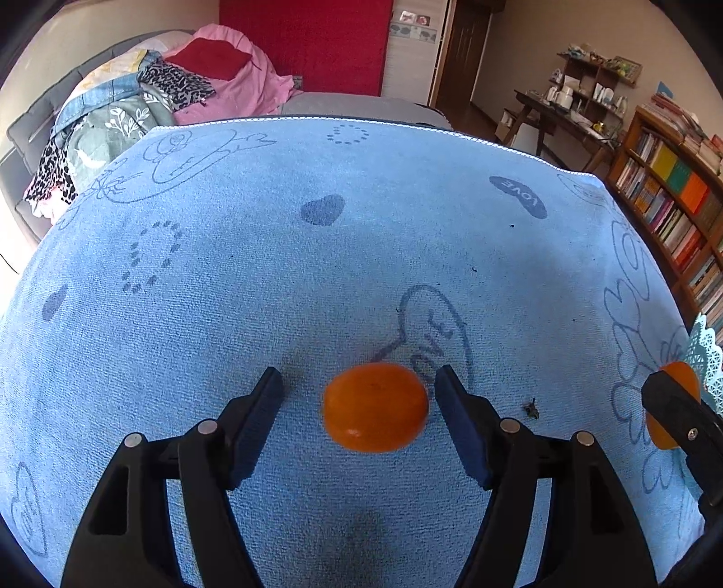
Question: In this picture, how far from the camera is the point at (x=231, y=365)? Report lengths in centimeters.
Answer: 12.1cm

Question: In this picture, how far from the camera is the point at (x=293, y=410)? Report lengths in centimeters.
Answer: 11.3cm

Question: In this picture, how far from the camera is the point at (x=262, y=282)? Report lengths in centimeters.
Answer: 15.0cm

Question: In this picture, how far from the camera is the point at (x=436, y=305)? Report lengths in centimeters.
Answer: 15.5cm

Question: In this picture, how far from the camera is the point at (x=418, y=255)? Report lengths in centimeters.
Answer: 17.6cm

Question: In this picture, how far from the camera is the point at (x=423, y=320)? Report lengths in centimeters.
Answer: 14.9cm

